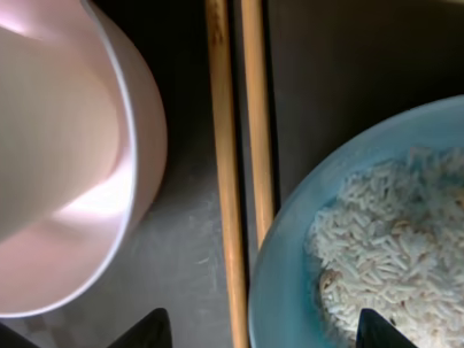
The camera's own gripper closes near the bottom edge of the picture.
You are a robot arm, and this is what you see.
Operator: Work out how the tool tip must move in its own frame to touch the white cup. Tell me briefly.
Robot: Head 0.061 metres left, 0.048 metres up and 0.016 metres forward.
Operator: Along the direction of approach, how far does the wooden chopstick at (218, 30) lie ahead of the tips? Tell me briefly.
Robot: Roughly 0.078 metres.
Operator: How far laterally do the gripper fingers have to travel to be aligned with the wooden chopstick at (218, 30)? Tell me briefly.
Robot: Best guess: 0.015 metres left.
